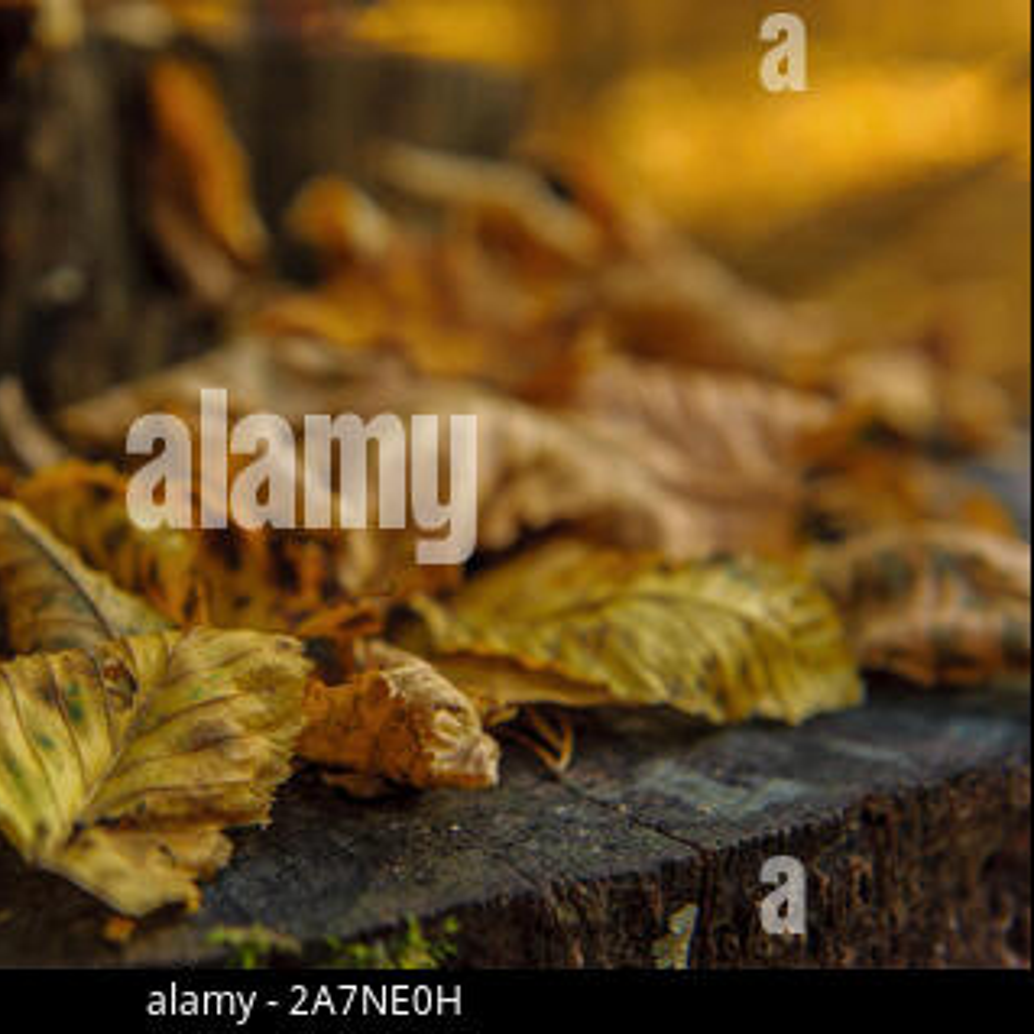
Q1. the depth at the brown leaf located at (510, 452)?
A1. about 407 millimetres

